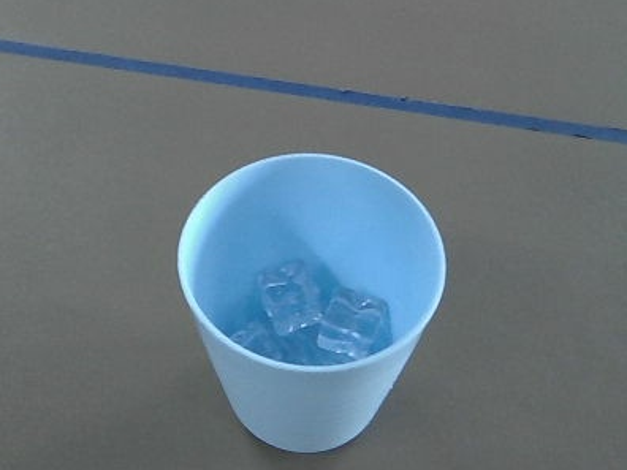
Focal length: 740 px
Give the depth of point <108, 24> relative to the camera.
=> 41.5 centimeters
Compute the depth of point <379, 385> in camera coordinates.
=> 21.4 centimeters
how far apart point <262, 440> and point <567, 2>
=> 32.6 centimeters
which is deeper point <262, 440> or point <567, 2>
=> point <567, 2>
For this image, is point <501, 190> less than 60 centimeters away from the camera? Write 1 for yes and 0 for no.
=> 1
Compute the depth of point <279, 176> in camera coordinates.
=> 23.7 centimeters
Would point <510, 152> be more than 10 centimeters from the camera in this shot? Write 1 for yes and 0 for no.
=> 1
